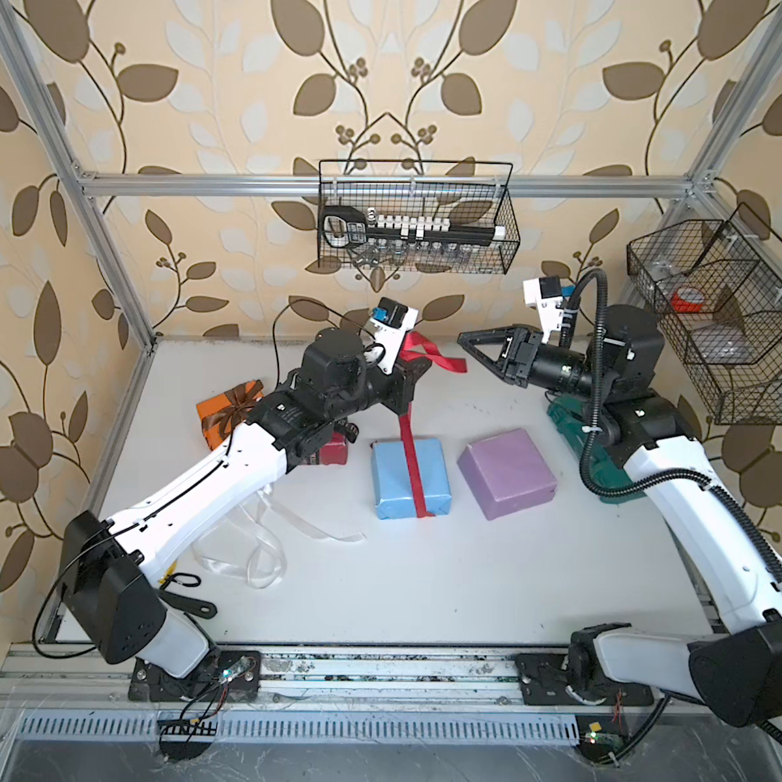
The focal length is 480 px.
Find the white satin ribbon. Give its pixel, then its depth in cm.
(264, 562), 87.0 cm
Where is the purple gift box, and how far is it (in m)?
(506, 472), 0.899 m
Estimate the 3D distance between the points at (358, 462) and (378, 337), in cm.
43.9
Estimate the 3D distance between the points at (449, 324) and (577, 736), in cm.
85.4
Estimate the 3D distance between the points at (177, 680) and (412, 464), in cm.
44.9
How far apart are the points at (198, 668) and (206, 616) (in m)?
0.173
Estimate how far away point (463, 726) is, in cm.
71.5
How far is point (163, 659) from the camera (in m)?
0.572
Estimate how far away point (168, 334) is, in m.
1.268
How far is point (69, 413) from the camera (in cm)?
94.4
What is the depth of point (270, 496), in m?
0.951
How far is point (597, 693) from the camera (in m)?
0.681
